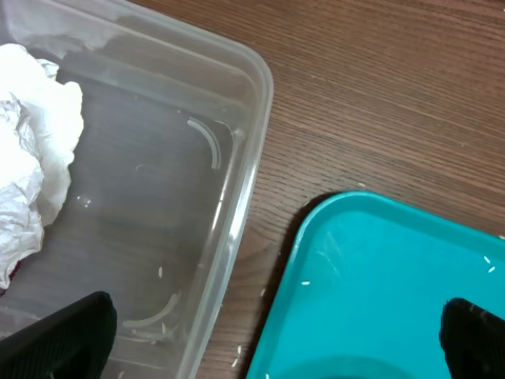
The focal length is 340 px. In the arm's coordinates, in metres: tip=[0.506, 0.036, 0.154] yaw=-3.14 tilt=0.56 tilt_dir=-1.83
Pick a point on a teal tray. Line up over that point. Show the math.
Teal tray: at (385, 259)
Where the gripper would land: (244, 254)
Error right in the image ≈ 0.107 m
Error up in the image ≈ -0.003 m
Image right, in the arm's axes = (cos(yaw), sin(yaw)) = (cos(-3.14), sin(-3.14)) = (-1.000, -0.002)
Image up, in the arm's axes = (-sin(yaw), cos(yaw)) = (0.002, -1.000)
Move = error right * image right + error up * image up = 0.107 * (-1.000, -0.002) + (-0.003) * (0.002, -1.000) = (-0.107, 0.003) m
Target = tip + move = (0.506, 0.036) + (-0.107, 0.003) = (0.399, 0.039) m
Length of the move = sqrt((-0.107)^2 + 0.003^2) = 0.107 m
Lined up before the move (within 0.02 m)? 0.107 >= 0.02, so no
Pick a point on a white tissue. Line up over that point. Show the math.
White tissue: at (11, 111)
Where the gripper would land: (244, 254)
Error right in the image ≈ -0.132 m
Error up in the image ≈ 0.082 m
Image right, in the arm's axes = (cos(yaw), sin(yaw)) = (cos(-3.14), sin(-3.14)) = (-1.000, -0.002)
Image up, in the arm's axes = (-sin(yaw), cos(yaw)) = (0.002, -1.000)
Move = error right * image right + error up * image up = -0.132 * (-1.000, -0.002) + 0.082 * (0.002, -1.000) = (0.132, -0.082) m
Target = tip + move = (0.506, 0.036) + (0.132, -0.082) = (0.638, -0.046) m
Length of the move = sqrt(0.132^2 + (-0.082)^2) = 0.155 m
Lined up before the move (within 0.02 m)? 0.155 >= 0.02, so no
